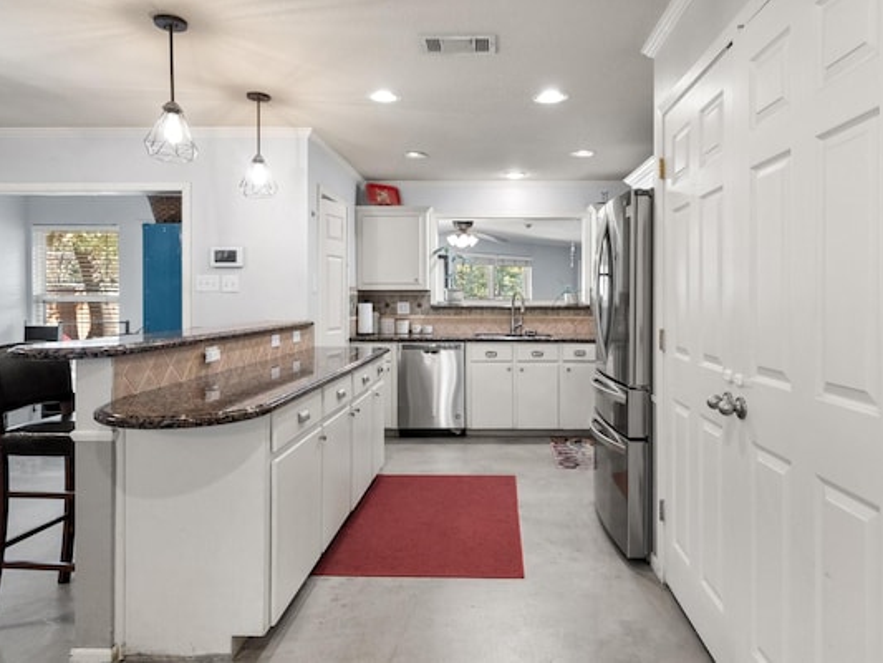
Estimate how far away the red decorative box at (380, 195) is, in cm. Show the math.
Endpoints: (364, 193), (401, 195)
Real span ≈ 35.7 cm
Apparent span = √((401 - 364)² + (195 - 193)²) = 37 px
Focal length ≈ 560 px
Distance from the camera = focal length · real span / apparent span = 560 · 35.7 / 37 = 540.3 cm
